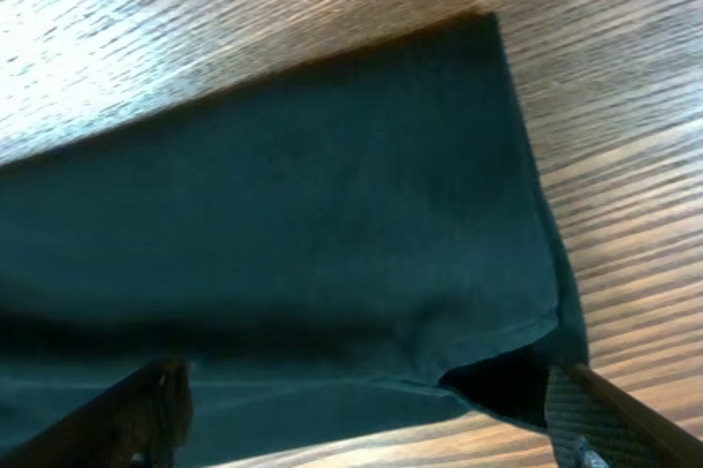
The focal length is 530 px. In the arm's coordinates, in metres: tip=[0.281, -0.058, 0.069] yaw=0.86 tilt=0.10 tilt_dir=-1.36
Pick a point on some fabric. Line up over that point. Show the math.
Fabric: pixel (295, 235)
Where the gripper would land: (383, 187)
Error right in the image ≈ -0.028 m
Error up in the image ≈ -0.021 m
Image right, in the arm's axes = (cos(yaw), sin(yaw)) = (cos(0.86), sin(0.86)) = (0.652, 0.758)
Image up, in the arm's axes = (-sin(yaw), cos(yaw)) = (-0.758, 0.652)
Move = error right × image right + error up × image up = -0.028 × (0.652, 0.758) + (-0.021) × (-0.758, 0.652) = (-0.002, -0.035) m
Target = tip + move = (0.281, -0.058) + (-0.002, -0.035) = (0.279, -0.093) m
Length of the move = √((-0.002)² + (-0.035)²) = 0.035 m
Lined up before the move (within 0.02 m)? 0.035 ≥ 0.02, so no
